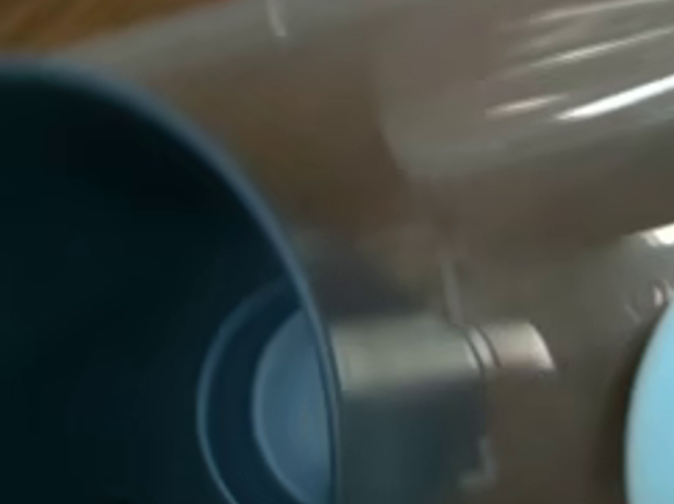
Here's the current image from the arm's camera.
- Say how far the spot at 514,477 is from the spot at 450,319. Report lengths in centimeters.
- Around 5 centimeters, point to point.
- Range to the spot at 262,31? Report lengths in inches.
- That's 12 inches.
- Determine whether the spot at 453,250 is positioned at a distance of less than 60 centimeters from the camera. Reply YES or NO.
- YES
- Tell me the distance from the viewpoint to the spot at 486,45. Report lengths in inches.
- Approximately 11 inches.
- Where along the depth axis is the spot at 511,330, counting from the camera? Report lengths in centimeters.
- Approximately 26 centimeters.
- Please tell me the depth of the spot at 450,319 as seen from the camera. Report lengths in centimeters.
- Somewhere near 26 centimeters.
